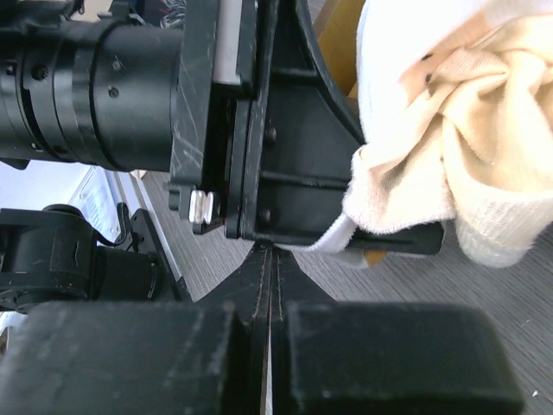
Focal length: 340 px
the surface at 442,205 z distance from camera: 9.9 cm
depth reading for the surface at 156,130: 11.5 cm
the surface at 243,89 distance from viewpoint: 10.6 cm
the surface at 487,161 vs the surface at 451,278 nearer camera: the surface at 487,161
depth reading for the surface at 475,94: 9.2 cm
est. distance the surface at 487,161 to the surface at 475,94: 1.8 cm
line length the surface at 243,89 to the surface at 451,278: 16.2 cm
